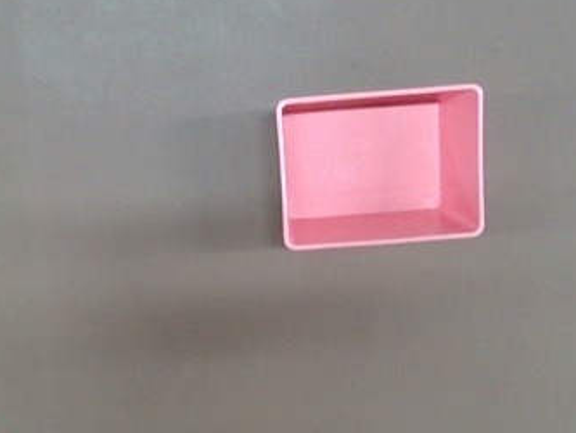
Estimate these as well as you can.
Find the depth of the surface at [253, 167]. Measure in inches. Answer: 21.6in.
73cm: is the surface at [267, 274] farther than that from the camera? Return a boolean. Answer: False
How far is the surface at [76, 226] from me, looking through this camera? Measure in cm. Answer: 53.9cm.
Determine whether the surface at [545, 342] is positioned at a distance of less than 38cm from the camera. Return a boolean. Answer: False
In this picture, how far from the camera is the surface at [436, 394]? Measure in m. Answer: 0.599m.
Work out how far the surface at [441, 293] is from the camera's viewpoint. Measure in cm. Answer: 58.4cm.
